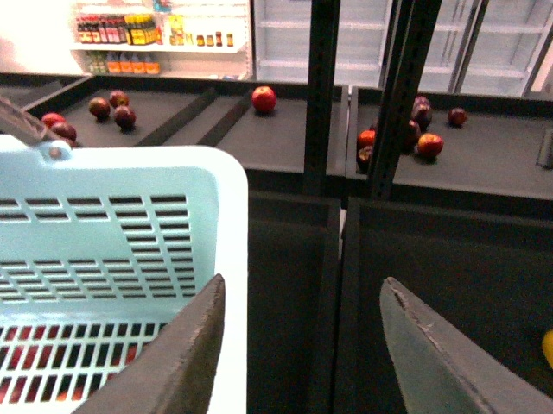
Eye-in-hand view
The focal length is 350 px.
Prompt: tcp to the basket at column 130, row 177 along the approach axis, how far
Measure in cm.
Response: 13.7 cm.

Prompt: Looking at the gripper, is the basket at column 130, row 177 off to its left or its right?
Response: Left.

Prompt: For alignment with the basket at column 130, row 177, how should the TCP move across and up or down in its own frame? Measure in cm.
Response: 10.8 cm left and 2.7 cm down.

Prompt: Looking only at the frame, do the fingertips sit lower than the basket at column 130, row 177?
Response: Yes.

